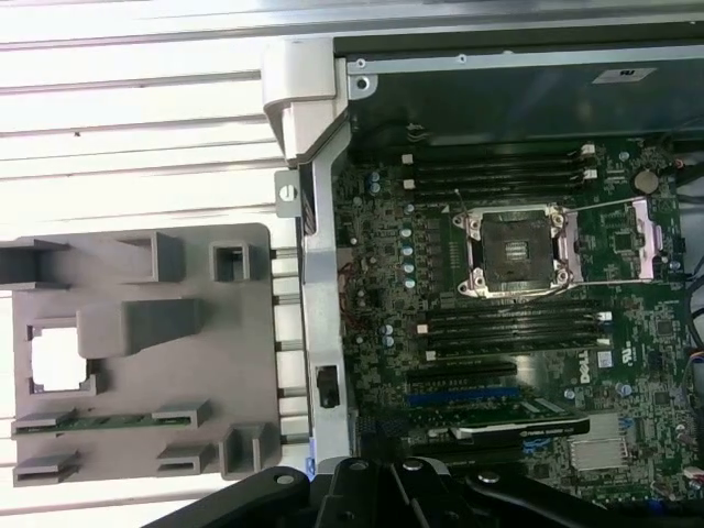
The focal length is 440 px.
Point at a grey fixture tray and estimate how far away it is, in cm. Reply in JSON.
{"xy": [167, 307], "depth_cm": 30.2}
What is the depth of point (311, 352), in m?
0.206
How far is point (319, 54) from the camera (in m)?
0.210
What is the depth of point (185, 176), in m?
0.377
